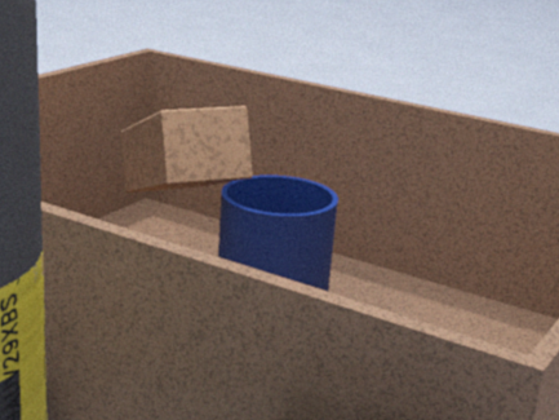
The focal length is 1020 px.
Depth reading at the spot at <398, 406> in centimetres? 38.1cm
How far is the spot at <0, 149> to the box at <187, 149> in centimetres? 28.1cm
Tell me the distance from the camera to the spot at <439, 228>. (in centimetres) 68.0cm
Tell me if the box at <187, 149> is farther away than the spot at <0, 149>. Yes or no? yes
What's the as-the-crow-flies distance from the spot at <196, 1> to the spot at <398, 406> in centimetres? 137.0cm
